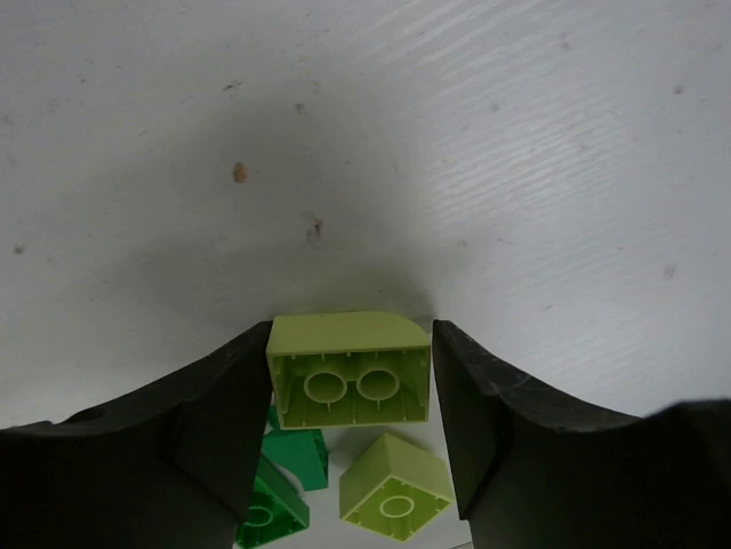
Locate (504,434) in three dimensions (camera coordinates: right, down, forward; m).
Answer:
(0.021, 0.024, 0.070)

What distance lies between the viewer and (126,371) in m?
0.154

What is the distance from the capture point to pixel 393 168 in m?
0.126

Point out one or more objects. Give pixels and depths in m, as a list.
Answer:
- smaller lime lego (396,491): 0.165 m

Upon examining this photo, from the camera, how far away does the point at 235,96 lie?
114 mm

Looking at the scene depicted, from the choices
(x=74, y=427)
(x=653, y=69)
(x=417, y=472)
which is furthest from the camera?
(x=417, y=472)

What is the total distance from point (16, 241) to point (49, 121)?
39mm

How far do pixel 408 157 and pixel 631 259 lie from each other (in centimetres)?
8.4

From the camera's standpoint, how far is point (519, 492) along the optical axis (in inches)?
2.55

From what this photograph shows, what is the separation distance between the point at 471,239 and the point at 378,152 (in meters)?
0.040

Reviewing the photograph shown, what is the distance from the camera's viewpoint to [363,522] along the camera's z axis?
6.69 inches

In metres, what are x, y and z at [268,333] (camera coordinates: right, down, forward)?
(-0.030, 0.016, 0.137)

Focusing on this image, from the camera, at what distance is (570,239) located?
14.2cm

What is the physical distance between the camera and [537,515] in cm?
6.3

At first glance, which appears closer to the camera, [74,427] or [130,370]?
[74,427]

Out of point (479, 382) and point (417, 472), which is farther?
point (417, 472)

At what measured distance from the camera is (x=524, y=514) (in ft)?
0.218

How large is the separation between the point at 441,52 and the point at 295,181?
5.1 centimetres
